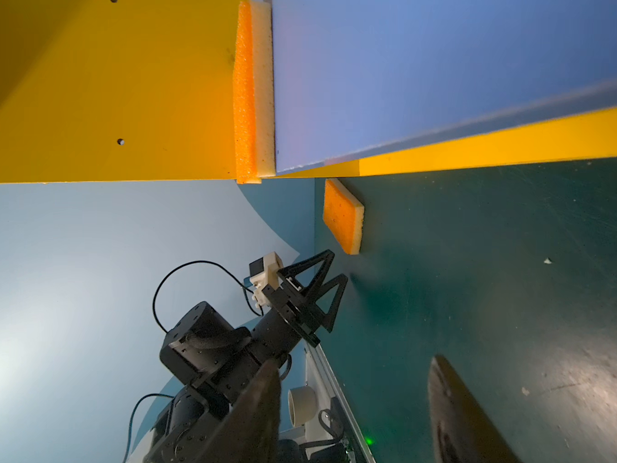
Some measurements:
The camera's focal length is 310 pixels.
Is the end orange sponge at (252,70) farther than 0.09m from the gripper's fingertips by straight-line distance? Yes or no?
Yes.
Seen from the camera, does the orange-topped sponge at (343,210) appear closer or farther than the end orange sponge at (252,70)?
Farther.
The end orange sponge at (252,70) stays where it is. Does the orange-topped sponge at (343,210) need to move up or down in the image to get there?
Up.
